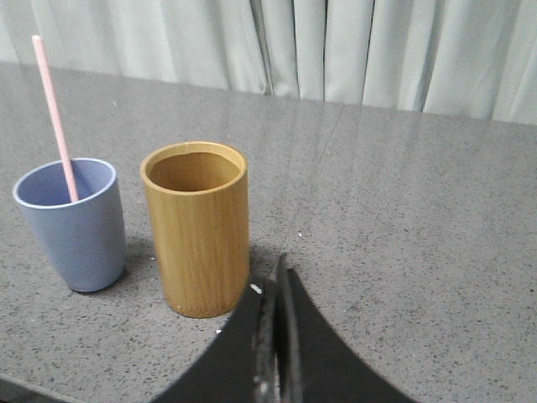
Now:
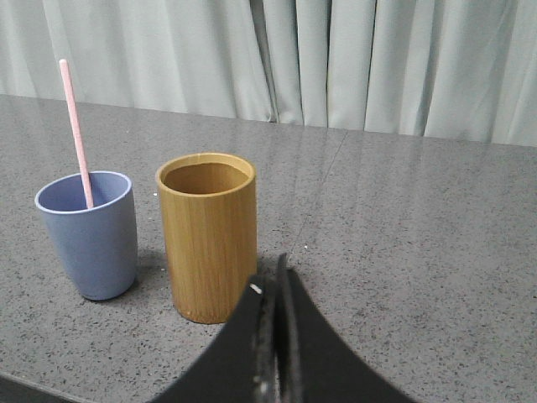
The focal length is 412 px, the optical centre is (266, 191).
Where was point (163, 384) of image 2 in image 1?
[153, 382]
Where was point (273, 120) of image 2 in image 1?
[268, 92]
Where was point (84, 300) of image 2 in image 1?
[71, 292]
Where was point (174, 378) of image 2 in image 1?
[165, 376]
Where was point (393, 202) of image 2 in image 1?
[390, 185]
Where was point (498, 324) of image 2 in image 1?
[494, 319]
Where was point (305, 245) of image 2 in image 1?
[299, 233]
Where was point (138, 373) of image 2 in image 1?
[127, 371]
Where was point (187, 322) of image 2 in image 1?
[178, 316]
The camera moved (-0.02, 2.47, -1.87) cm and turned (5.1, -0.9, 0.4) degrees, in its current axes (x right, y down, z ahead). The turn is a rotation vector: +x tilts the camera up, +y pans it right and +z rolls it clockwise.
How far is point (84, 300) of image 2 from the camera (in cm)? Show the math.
In image 1: (71, 292)
Lens distortion: small
With the camera's turn undone = (71, 292) rotated by (-5.1, 0.9, -0.4) degrees = (75, 332)
Shift in y = 332 - 300 = 32 px
Pixels from centre = 332 - 191 = 141 px
Depth = (focal length · move down - pixels from centre · move ahead) / shift = (412 · 2.47 - 141 · (-1.87)) / 32 = (1017.64 - (-263.67)) / 32 = 1281.31 / 32 = 40.0 cm
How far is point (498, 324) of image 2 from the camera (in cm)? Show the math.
In image 1: (494, 319)
Lens distortion: small
With the camera's turn undone = (494, 319) rotated by (-5.1, 0.9, -0.4) degrees = (511, 360)
Shift in y = 360 - 324 = 36 px
Pixels from centre = 360 - 191 = 169 px
Depth = (focal length · move down - pixels from centre · move ahead) / shift = (412 · 2.47 - 169 · (-1.87)) / 36 = (1017.64 - (-316.03)) / 36 = 1333.67 / 36 = 37.0 cm
